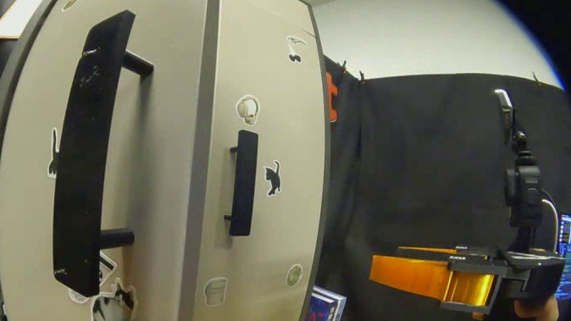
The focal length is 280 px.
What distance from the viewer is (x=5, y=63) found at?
1.008 ft

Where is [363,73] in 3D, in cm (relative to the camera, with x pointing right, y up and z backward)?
(42.3, 50.2, -128.5)

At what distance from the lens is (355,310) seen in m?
0.964

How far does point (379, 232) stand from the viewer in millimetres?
1026

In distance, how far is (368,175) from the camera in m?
1.128

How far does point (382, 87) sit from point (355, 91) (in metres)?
0.139

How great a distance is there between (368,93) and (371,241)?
72.8 cm

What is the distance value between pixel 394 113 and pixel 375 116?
92 mm

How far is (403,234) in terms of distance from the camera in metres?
1.043

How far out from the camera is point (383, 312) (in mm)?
928

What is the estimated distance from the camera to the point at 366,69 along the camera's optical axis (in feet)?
4.218

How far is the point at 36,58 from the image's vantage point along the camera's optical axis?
0.158m

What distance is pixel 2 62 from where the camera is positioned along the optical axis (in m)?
0.300

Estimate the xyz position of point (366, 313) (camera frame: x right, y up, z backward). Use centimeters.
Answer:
(40.1, -67.1, -94.5)

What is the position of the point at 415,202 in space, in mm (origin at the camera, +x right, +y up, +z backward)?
(583, -162, -1085)

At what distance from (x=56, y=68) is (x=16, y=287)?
23.0cm
